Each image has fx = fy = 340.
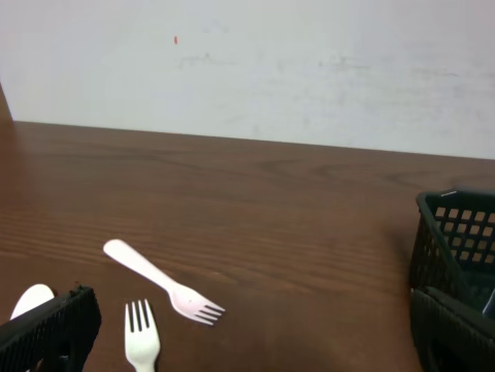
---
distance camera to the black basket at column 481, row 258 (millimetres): 329
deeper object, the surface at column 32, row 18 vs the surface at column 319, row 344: surface at column 32, row 18
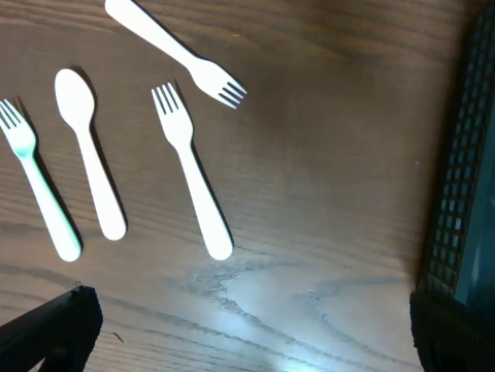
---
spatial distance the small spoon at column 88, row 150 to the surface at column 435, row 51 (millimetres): 322
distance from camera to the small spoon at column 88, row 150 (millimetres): 312
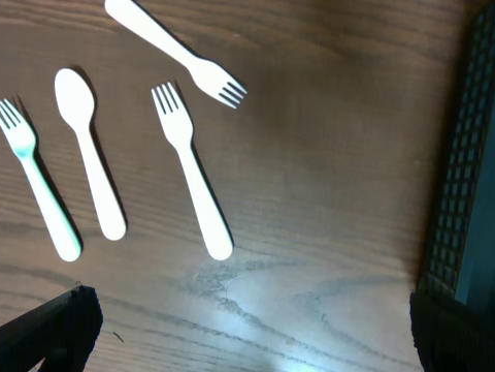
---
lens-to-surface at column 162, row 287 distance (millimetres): 307
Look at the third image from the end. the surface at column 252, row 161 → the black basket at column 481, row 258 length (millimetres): 333
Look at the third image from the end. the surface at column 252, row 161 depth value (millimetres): 546
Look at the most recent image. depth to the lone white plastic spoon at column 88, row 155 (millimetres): 311
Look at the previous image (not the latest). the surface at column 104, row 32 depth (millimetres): 312
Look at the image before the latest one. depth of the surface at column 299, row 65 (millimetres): 295
